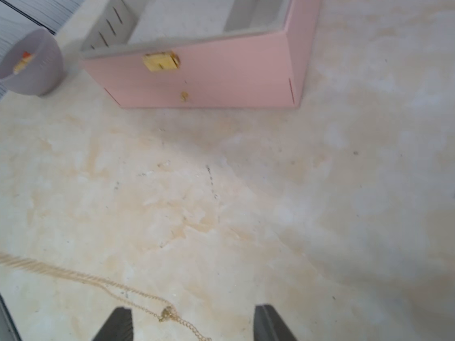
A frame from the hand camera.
**Must the jaws be moved left so they line up with the jewelry box near (205,74)?
1. No 2. Yes**
1.

**Along the tool's pointing axis, how far past the tip is the jewelry box near (205,74)?
1. 37.1 cm 2. 18.8 cm**
2.

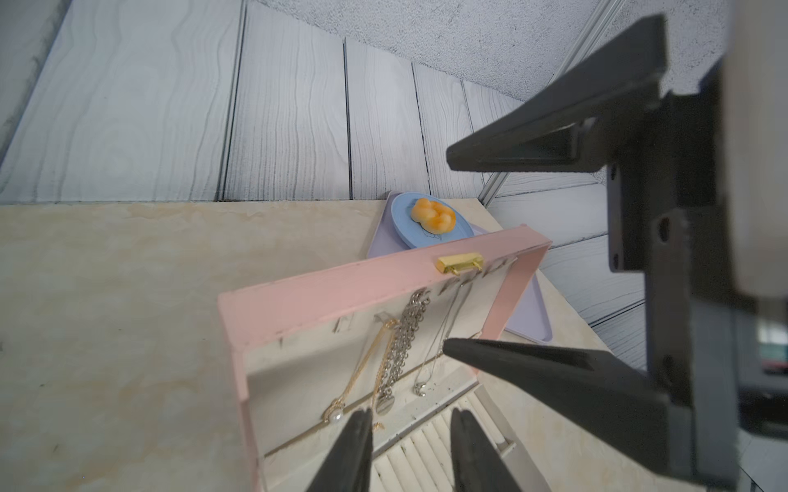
**Must the jaws be moved left so they line up with the gold clasp?
1. No 2. Yes**
1.

**Along the tool's pointing axis, how far past the tip is the gold clasp?
1. 7.5 cm 2. 33.2 cm 3. 20.2 cm 4. 12.3 cm**
1.

